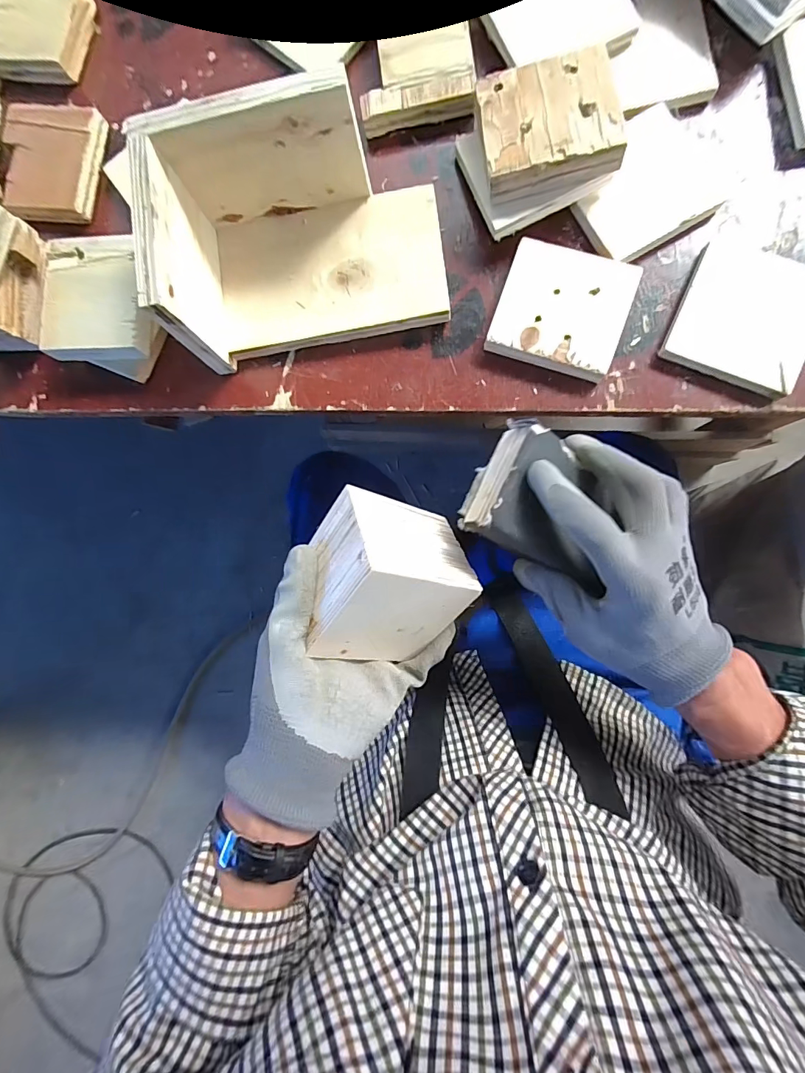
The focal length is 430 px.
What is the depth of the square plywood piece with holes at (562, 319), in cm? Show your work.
Opposite edges: (501, 290), (624, 327)
True span ~ 9.5 cm
Span in the image = sqrt((624 - 501)**2 + (327 - 290)**2) = 128 px
Distance from the camera = focal length * true span / span in the image = 430 * 9.5 / 128 = 31.9 cm
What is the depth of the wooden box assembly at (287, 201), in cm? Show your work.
Opposite edges: (134, 259), (434, 186)
True span ~ 21.6 cm
Span in the image = sqrt((434 - 134)**2 + (259 - 186)**2) = 309 px
Distance from the camera = focal length * true span / span in the image = 430 * 21.6 / 309 = 30.1 cm
